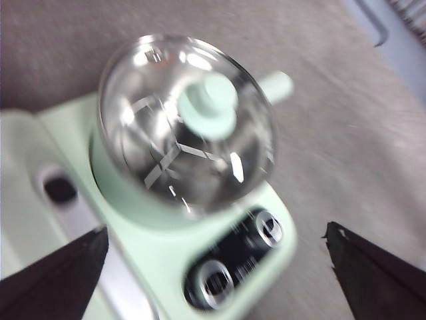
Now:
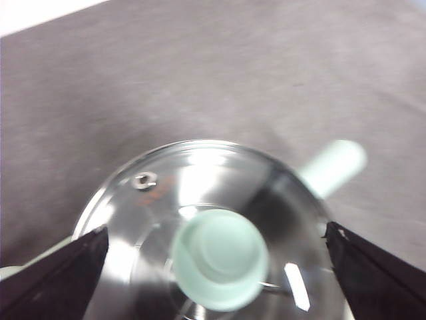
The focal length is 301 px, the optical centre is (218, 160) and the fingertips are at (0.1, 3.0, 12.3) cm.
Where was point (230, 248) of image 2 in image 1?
[223, 94]
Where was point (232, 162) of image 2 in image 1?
[213, 63]
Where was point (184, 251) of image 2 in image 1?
[186, 98]
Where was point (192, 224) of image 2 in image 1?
[192, 84]
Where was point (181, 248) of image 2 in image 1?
[184, 96]
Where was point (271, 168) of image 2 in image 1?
[239, 74]
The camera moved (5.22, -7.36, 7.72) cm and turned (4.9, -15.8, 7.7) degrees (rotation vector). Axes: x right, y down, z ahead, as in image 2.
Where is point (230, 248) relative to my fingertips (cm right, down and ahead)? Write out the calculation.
Same point in image 1: (223, 94)
Lens distortion: small
Without the rotation = (223, 94) rotated by (-4.9, 15.8, -7.7) degrees = (300, 113)
Parallax in y = 113 − 248 = -135 px
Pixels from centre = 113 − 160 = -47 px
Depth = (focal length × move down − pixels from centre × move ahead) ÷ parallax = (301 × (-7.36) − (-47) × 7.72) ÷ (-135) = (-2215.36 − (-362.84)) ÷ (-135) = -1852.52 ÷ (-135) = 13.7 cm
Right of the camera = (x − centre x) × depth ÷ focal length = (230 − 218) × 13.7 ÷ 301 = 0.5 cm
Down from the camera = (y − centre y) × depth ÷ focal length = (248 − 160) × 13.7 ÷ 301 = 4.0 cm
From the fingertips = (right, down, depth) − fingertips = (0.5, 4.0, 13.7) − (0.1, 3.0, 12.3) = (0.4, 1.0, 1.4) cm
Between the fingers? maybe
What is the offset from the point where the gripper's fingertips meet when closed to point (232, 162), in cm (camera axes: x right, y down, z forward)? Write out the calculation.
Same point in image 1: (213, 63)
Lens distortion: small
Without the rotation = (213, 63) rotated by (-4.9, 15.8, -7.7) degrees = (285, 84)
Parallax in y = 84 − 162 = -78 px
Pixels from centre = 84 − 160 = -76 px
Depth = (focal length × move down − pixels from centre × move ahead) ÷ parallax = (301 × (-7.36) − (-76) × 7.72) ÷ (-78) = (-2215.36 − (-586.72)) ÷ (-78) = -1628.64 ÷ (-78) = 20.9 cm
Right of the camera = (x − centre x) × depth ÷ focal length = (232 − 218) × 20.9 ÷ 301 = 1.0 cm
Down from the camera = (y − centre y) × depth ÷ focal length = (162 − 160) × 20.9 ÷ 301 = 0.1 cm
From the fingertips = (right, down, depth) − fingertips = (1.0, 0.1, 20.9) − (0.1, 3.0, 12.3) = (0.9, -2.9, 8.6) cm
Between the fingers? no
